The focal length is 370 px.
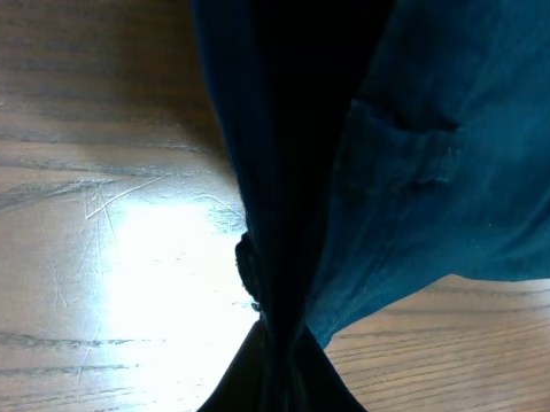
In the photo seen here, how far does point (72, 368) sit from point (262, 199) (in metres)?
0.111

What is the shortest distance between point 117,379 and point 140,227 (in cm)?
7.5

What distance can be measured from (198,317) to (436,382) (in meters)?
0.154

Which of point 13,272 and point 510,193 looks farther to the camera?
point 510,193

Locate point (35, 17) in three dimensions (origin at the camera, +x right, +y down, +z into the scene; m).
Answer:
(-0.078, -0.061, 0.121)

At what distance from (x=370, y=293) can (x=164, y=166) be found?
0.113m

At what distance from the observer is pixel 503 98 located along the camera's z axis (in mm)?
170

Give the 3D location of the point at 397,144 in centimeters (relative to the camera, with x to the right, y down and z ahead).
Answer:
(5.5, -2.8, 16.7)

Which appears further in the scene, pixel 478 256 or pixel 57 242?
pixel 478 256

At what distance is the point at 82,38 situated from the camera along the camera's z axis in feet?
0.413

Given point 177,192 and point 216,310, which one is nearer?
point 177,192

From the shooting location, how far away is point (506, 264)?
0.201m

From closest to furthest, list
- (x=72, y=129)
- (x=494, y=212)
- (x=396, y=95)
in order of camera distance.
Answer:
1. (x=72, y=129)
2. (x=396, y=95)
3. (x=494, y=212)

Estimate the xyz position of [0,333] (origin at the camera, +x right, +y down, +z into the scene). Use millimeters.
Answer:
(-110, 51, 150)

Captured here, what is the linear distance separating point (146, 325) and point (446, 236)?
0.484 feet

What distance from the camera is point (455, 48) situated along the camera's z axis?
15.6 cm

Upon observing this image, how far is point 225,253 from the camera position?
162 millimetres

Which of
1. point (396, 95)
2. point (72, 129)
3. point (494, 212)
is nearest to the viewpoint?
point (72, 129)

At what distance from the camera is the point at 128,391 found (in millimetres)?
172

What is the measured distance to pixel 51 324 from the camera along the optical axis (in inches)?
6.05

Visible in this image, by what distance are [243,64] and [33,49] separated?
0.070m

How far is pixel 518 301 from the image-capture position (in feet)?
0.713

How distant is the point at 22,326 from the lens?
0.496 ft
